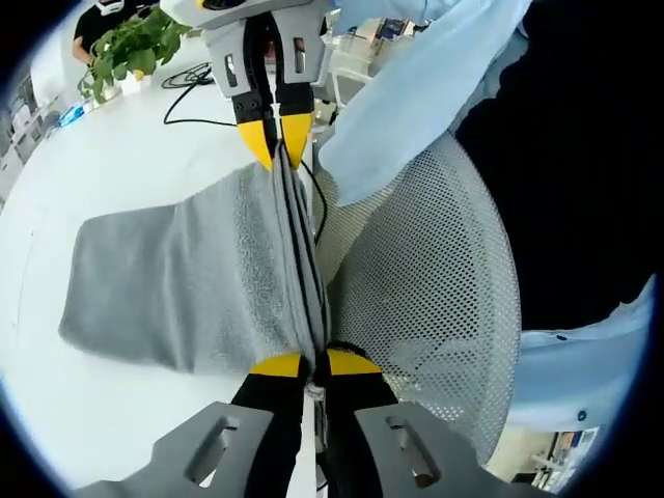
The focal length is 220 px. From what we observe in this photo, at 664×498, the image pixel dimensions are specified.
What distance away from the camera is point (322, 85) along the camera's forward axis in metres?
0.116

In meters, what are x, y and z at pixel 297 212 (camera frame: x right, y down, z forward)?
(-0.017, -0.026, 0.140)

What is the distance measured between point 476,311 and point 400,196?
0.140m

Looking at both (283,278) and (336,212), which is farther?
(336,212)

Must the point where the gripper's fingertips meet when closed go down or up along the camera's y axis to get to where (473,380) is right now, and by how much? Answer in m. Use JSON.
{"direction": "down", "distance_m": 0.038}

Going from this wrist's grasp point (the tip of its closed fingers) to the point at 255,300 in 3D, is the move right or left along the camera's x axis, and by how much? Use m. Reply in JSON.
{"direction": "left", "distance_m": 0.042}

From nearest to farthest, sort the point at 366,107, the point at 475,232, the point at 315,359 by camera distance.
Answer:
the point at 315,359 → the point at 475,232 → the point at 366,107

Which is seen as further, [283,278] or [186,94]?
[186,94]

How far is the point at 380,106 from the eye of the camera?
0.670ft

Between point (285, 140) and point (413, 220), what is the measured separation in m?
0.140

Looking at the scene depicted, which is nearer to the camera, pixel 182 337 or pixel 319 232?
pixel 182 337

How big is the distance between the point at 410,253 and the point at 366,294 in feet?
0.213

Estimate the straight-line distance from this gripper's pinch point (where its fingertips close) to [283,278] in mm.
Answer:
41

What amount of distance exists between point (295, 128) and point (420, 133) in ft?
0.412

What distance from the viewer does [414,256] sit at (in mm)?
194

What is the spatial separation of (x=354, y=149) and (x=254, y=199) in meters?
0.164

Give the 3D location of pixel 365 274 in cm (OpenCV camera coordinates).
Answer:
(4.6, 2.4, 23.7)

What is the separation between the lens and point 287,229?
0.431ft

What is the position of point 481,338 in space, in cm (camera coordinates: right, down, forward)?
(11.2, 6.1, 11.7)

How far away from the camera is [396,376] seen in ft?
0.569

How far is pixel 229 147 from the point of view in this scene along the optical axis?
30.0 cm

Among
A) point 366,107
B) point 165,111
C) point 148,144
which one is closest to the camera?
point 366,107

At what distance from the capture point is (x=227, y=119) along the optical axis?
1.094 ft

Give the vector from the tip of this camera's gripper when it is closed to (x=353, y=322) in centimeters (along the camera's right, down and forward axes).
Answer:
(3.5, 2.6, 10.7)

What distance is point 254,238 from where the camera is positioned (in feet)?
0.482

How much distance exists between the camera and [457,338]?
0.138 metres
